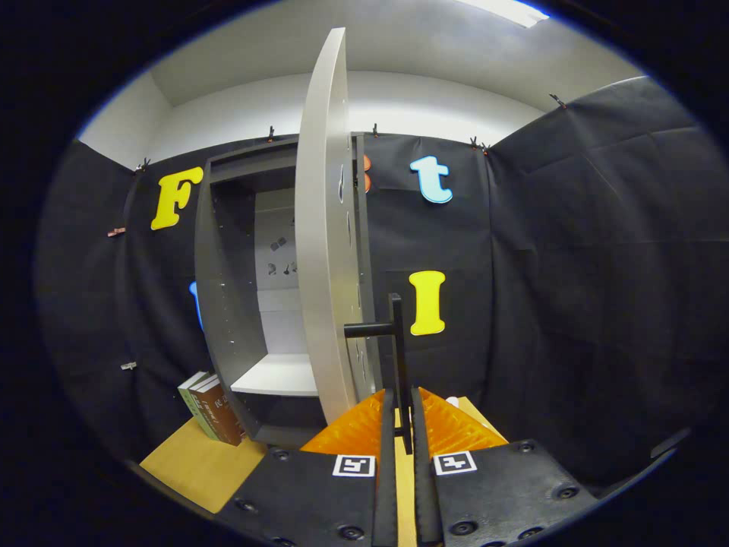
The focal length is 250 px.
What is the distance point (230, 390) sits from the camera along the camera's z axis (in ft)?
0.979

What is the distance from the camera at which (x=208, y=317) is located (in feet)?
0.981

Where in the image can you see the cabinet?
(240, 289)

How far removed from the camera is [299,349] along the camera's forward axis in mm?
448

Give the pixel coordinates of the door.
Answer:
(322, 228)

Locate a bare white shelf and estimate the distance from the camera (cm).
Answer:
(278,376), 34.2 cm

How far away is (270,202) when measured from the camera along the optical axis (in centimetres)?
46.4

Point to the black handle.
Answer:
(396, 334)

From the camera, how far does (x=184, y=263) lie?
682 mm

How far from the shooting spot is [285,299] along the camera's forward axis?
0.459 m

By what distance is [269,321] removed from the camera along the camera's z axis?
45.3 cm

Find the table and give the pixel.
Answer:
(190,463)
